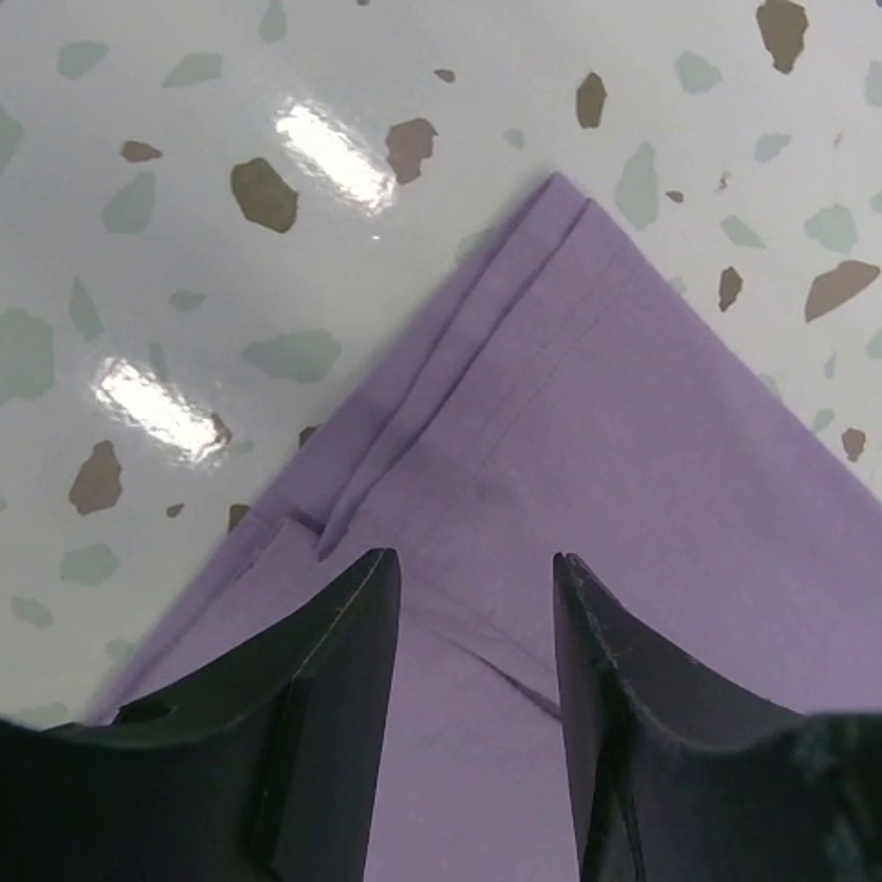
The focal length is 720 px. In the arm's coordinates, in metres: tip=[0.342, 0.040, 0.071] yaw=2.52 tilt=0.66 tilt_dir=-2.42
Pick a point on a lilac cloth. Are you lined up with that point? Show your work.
Lilac cloth: pixel (557, 408)
Going straight down, the gripper lands at: (446, 490)
Offset right in the picture ≈ 0.033 m
Offset up in the picture ≈ 0.023 m
Picture right, in the arm's axes = (cos(yaw), sin(yaw)) = (cos(2.52), sin(2.52)) = (-0.813, 0.582)
Picture up, in the arm's axes = (-sin(yaw), cos(yaw)) = (-0.582, -0.813)
Move = offset right × picture right + offset up × picture up = 0.033 × (-0.813, 0.582) + 0.023 × (-0.582, -0.813) = (-0.040, 0.001) m
Goal = tip + move = (0.342, 0.040) + (-0.040, 0.001) = (0.302, 0.041) m
Length of the move = √((-0.040)² + 0.001²) = 0.040 m
Lined up (within 0.02 m)? 0.040 ≥ 0.02, so no
